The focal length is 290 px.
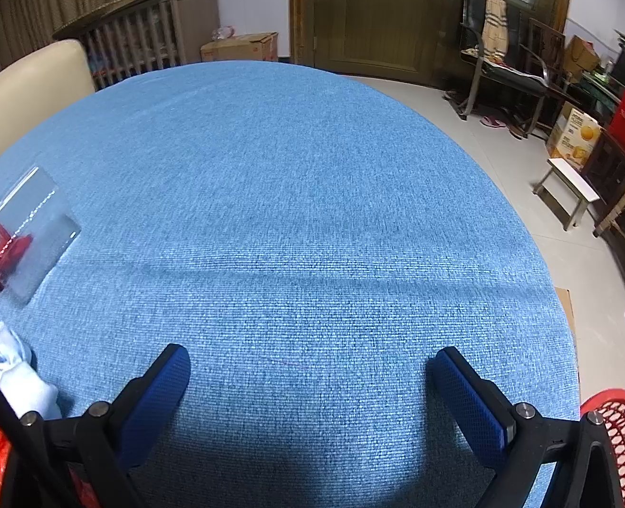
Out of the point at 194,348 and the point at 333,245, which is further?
the point at 333,245

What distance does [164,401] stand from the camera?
81 mm

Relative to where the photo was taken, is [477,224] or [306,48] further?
[306,48]

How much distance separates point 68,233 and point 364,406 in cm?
22.3

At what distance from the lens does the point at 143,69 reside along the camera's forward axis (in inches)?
57.85

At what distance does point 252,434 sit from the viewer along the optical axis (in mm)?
95

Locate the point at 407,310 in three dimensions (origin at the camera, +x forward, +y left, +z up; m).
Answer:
(0.127, -0.043, -0.025)

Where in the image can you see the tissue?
(17, 374)

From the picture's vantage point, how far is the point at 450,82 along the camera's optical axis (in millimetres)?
1970

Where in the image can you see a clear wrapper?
[32, 230]

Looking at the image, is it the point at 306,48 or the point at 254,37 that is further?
the point at 306,48

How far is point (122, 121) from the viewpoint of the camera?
0.901 ft

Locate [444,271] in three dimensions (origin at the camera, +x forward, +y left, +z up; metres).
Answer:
(0.141, -0.068, -0.009)

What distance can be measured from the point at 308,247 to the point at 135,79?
1.719 ft

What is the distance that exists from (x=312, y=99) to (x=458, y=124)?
1.789 metres

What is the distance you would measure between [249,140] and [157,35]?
1.917m

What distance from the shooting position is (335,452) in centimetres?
9.1

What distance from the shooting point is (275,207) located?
169 mm

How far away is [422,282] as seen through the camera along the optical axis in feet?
0.447
